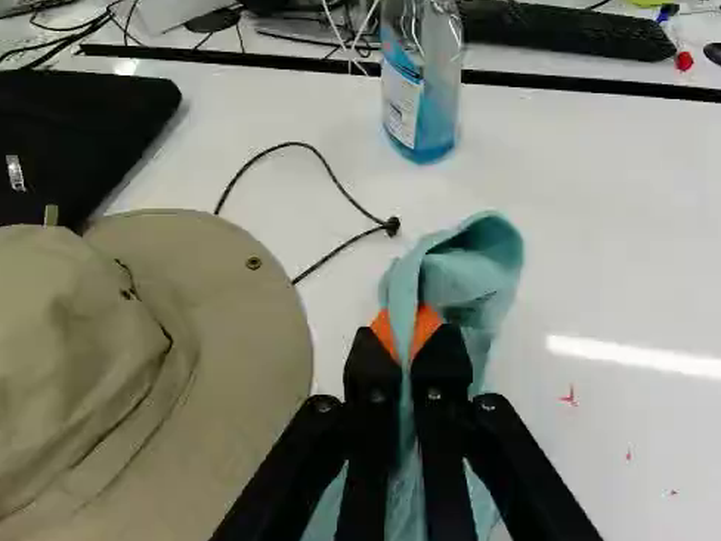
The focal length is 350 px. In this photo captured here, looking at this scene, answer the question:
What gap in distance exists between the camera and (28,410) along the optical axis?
18.5cm

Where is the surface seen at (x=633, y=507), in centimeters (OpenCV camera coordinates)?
(16.8, 14.8, 20.3)

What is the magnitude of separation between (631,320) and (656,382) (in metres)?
0.050

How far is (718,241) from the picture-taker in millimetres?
292

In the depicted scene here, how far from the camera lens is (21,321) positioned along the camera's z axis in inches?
7.57

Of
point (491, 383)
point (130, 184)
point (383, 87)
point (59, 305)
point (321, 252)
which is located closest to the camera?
point (59, 305)

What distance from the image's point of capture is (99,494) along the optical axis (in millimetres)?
219

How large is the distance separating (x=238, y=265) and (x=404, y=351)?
0.732 feet

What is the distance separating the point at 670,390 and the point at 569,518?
0.751ft

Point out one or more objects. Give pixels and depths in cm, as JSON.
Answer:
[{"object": "table", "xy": [715, 241], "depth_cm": 29.2}]

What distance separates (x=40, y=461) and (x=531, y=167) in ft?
1.435

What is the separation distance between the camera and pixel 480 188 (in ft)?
1.167

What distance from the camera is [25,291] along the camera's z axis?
0.660 ft

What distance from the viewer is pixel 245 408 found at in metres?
0.250

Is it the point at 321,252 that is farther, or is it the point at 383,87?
the point at 383,87

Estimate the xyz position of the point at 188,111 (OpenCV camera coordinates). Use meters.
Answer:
(-0.217, -0.203, 0.467)

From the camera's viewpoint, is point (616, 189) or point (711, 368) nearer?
point (711, 368)

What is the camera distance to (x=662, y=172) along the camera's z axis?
1.128 ft
